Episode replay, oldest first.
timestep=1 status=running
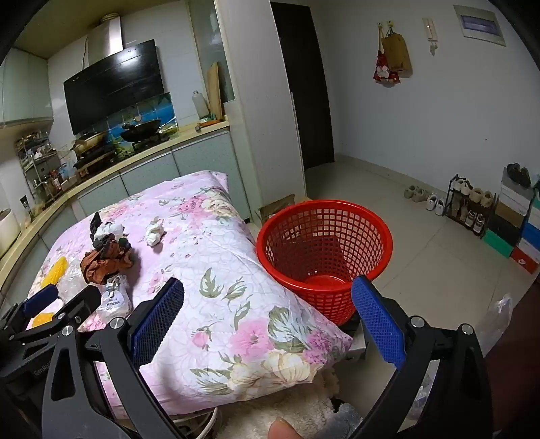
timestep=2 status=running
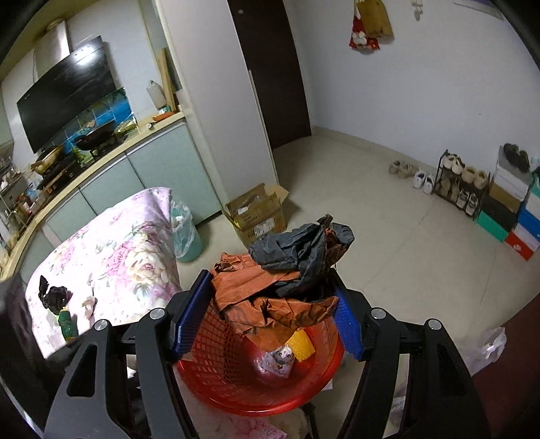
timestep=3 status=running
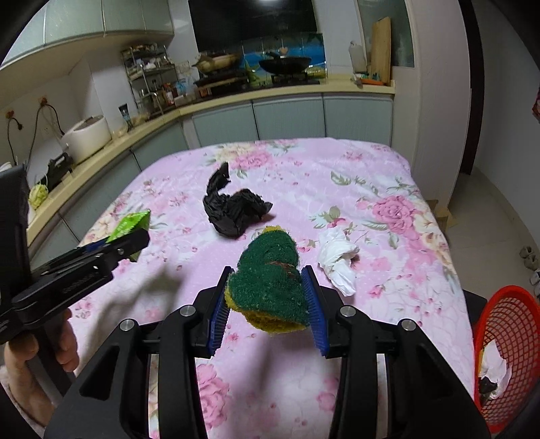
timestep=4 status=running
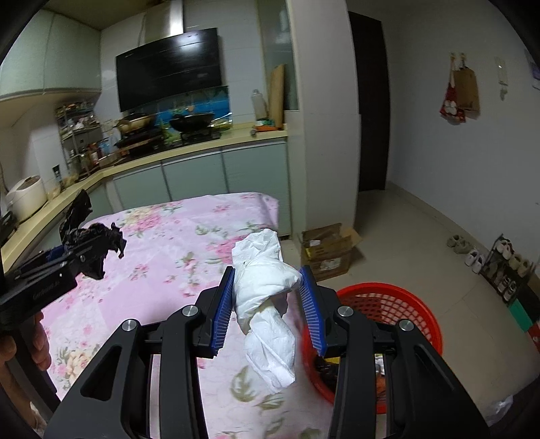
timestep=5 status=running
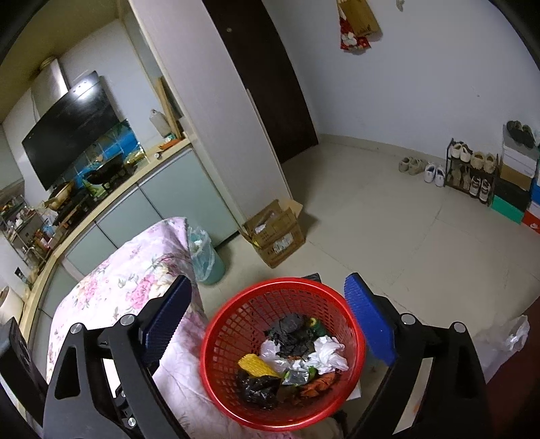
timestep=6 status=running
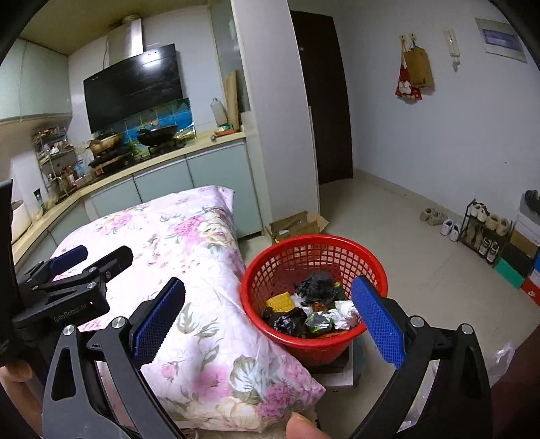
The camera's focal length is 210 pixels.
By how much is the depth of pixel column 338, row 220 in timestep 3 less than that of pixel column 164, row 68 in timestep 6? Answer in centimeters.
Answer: 88.5cm.
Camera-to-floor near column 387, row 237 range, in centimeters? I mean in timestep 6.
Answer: ~128.7cm.
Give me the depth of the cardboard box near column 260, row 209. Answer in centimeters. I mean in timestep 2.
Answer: ~104.8cm.
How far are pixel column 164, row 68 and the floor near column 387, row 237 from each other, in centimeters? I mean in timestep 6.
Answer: ~209.6cm.
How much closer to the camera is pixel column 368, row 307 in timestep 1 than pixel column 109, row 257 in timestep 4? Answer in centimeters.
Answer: 29.1cm.
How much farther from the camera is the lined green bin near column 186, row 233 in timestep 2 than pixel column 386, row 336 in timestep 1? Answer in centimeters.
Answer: 101.1cm.
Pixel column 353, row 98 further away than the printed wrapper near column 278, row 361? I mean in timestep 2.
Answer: Yes.
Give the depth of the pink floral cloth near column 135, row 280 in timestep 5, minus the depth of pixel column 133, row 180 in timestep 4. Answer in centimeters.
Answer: -67.7cm.
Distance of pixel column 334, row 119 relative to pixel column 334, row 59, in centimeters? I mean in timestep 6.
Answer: ~72.0cm.
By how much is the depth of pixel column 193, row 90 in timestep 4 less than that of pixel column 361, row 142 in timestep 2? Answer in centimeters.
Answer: 48.6cm.
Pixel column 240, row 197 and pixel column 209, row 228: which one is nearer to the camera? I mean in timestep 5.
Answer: Pixel column 240, row 197.
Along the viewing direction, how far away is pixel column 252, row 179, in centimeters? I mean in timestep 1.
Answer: ~121.0cm.
